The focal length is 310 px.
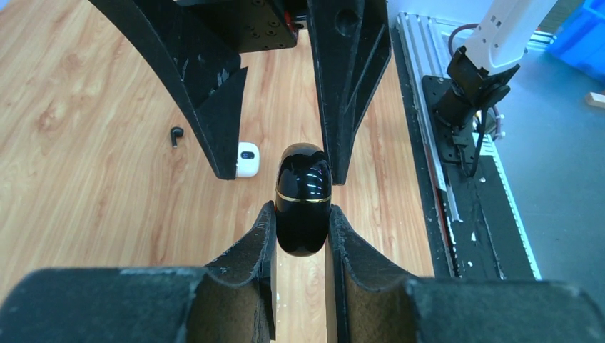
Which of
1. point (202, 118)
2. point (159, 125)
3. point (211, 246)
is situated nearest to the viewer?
point (202, 118)

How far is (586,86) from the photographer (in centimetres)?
69.6

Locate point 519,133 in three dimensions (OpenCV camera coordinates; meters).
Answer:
(0.404, -0.077, 0.583)

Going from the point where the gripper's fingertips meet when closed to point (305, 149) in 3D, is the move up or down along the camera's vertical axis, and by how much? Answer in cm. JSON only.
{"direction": "up", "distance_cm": 2.8}

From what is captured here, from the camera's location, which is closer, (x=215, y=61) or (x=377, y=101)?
(x=215, y=61)

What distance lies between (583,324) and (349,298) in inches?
1.99

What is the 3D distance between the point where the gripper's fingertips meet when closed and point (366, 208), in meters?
0.316

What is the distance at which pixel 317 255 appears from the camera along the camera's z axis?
406 mm

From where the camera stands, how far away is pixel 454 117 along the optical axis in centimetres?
52.9

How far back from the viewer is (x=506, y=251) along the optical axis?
0.452 metres

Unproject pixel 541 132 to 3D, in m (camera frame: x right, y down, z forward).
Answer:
(0.455, -0.082, 0.596)

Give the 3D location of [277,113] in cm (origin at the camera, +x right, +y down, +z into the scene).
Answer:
(-5.0, -10.1, 50.9)

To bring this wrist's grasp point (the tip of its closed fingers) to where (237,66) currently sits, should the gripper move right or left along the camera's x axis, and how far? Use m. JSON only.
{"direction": "left", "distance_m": 0.042}

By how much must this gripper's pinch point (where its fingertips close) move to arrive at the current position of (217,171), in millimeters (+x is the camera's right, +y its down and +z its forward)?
(-48, -19, 20)

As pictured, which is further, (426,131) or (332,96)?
(426,131)

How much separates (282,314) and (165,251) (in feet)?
0.530

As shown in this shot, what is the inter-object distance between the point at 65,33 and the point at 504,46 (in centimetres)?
67.8

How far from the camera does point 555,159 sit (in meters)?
0.566

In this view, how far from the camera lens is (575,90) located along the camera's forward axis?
68.4cm

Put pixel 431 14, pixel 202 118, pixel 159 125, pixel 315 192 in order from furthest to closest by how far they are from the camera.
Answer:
pixel 431 14 > pixel 159 125 > pixel 202 118 > pixel 315 192

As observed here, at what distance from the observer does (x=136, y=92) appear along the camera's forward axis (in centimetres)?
48.2

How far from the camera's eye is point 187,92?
14.4 cm

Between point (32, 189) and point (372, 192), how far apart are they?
0.452 meters

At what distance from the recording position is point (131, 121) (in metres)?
0.455

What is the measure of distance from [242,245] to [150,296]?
6.5 centimetres

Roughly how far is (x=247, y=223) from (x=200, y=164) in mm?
111

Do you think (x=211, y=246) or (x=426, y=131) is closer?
(x=211, y=246)
